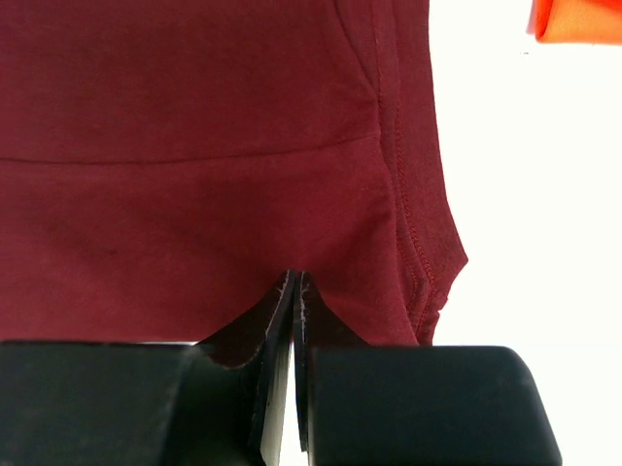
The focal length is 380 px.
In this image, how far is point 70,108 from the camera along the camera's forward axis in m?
0.127

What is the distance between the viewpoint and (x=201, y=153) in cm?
14.0

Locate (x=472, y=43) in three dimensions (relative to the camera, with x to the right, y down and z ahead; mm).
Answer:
(58, -70, 135)

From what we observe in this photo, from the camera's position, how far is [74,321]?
155mm

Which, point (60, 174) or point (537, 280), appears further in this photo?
point (537, 280)

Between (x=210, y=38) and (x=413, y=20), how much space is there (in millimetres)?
69

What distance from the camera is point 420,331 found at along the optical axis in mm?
180

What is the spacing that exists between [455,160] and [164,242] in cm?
12.1

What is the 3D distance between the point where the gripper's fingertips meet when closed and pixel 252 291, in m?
0.022

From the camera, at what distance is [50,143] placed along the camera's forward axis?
5.14 inches

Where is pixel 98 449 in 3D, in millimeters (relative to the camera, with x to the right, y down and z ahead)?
(-17, 16, 29)

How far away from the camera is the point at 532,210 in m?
0.170

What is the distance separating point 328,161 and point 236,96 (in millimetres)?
40

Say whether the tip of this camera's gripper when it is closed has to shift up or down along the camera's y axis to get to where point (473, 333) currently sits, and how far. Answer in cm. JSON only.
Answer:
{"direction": "down", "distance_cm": 3.3}

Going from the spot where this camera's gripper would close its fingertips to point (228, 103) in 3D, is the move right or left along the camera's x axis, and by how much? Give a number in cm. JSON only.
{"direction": "left", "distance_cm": 2.3}

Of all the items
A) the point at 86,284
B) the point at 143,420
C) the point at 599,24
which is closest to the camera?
the point at 143,420

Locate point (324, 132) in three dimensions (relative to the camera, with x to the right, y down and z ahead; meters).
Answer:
(0.005, -0.039, 0.140)

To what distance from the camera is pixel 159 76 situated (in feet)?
0.417

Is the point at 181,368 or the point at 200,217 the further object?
the point at 200,217

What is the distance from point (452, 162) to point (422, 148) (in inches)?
0.63

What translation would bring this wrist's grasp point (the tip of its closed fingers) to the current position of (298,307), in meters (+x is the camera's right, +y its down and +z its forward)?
(0.003, 0.003, -0.042)

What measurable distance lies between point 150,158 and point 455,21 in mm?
119

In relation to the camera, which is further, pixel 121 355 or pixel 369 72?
pixel 369 72

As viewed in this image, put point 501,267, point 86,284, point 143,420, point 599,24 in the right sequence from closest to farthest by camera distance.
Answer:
1. point 143,420
2. point 599,24
3. point 86,284
4. point 501,267

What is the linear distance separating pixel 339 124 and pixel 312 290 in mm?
62

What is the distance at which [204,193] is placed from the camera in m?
0.145

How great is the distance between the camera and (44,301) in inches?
5.92
